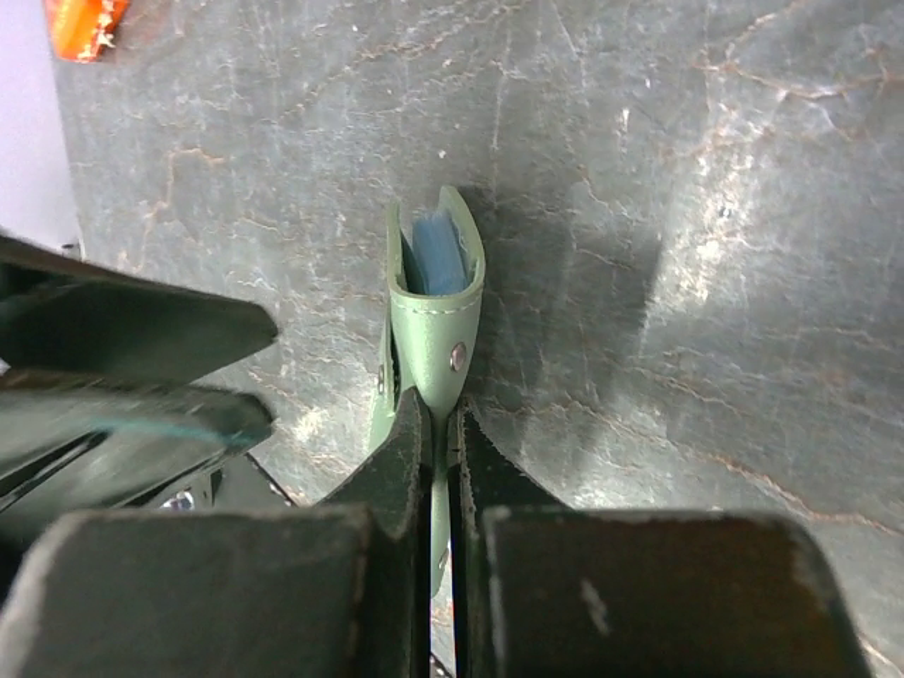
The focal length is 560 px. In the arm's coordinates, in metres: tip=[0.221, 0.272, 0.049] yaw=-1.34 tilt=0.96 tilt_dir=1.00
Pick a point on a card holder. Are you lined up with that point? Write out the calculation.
Card holder: at (441, 304)
Going straight down, the gripper lands at: (530, 373)
Error right in the image ≈ 0.018 m, after correcting for the viewing angle (in raw pixels, the point is left of the landing spot)
Error up in the image ≈ 0.033 m
Image right, in the arm's axes = (cos(yaw), sin(yaw)) = (cos(-1.34), sin(-1.34)) = (0.229, -0.973)
Image up, in the arm's axes = (-sin(yaw), cos(yaw)) = (0.973, 0.229)
Move = error right × image right + error up × image up = 0.018 × (0.229, -0.973) + 0.033 × (0.973, 0.229) = (0.036, -0.010) m
Target = tip + move = (0.221, 0.272) + (0.036, -0.010) = (0.257, 0.262) m
Length of the move = √(0.036² + (-0.010)²) = 0.037 m
Lined up (within 0.02 m)? 0.037 ≥ 0.02, so no
